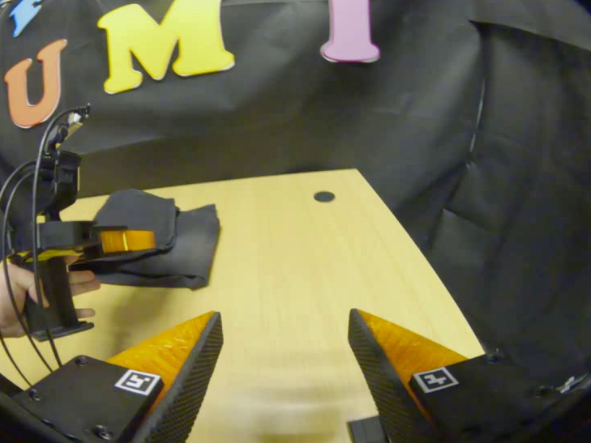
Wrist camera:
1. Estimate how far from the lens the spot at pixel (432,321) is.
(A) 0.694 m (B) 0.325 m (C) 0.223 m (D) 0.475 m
B
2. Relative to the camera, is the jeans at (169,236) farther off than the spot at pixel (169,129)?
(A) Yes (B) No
B
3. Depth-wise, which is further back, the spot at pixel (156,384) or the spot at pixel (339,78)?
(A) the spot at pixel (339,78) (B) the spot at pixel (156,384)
A
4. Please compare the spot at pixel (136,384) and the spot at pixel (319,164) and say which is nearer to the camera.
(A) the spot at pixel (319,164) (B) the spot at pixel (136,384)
B
